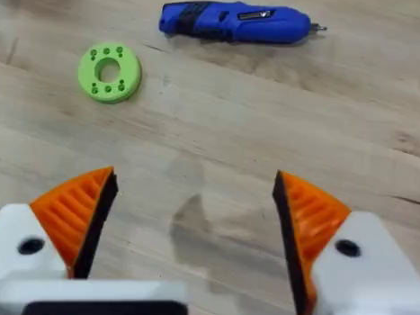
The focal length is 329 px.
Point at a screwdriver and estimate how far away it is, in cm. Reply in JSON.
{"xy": [238, 22], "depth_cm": 43.9}
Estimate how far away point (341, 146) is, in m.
0.440
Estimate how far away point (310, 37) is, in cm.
47.0
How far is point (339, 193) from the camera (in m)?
0.431
